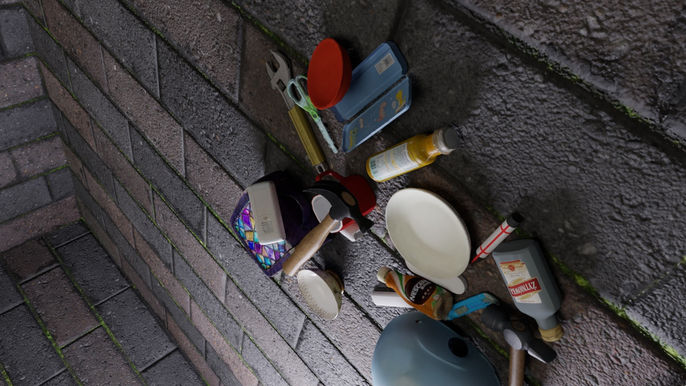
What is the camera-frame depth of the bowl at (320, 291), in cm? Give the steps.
Edge pixels: (323, 270), (323, 319)
True size across the line of sight ≈ 12.2 cm
Apparent size = 319 − 270 = 49 px
Focal length ≈ 490 px
Depth = focal length × true size / apparent size = 490 × 12.2 / 49 = 122.0 cm
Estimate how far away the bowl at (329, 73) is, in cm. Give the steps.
Edge pixels: (329, 37), (329, 107)
True size across the line of sight ≈ 12.3 cm
Apparent size = 107 − 37 = 70 px
Depth = focal length × true size / apparent size = 490 × 12.3 / 70 = 86.1 cm
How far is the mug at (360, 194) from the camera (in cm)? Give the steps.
Edge pixels: (323, 171), (351, 223)
True size across the line of sight ≈ 11.7 cm
Apparent size = √((351 − 323)² + (223 − 171)²) = 59 px
Depth = focal length × true size / apparent size = 490 × 11.7 / 59 = 97.2 cm
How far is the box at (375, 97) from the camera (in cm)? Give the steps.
Edge pixels: (392, 42), (343, 152)
True size across the line of sight ≈ 20.8 cm
Apparent size = √((392 − 343)² + (152 − 42)²) = 120 px
Depth = focal length × true size / apparent size = 490 × 20.8 / 120 = 84.9 cm
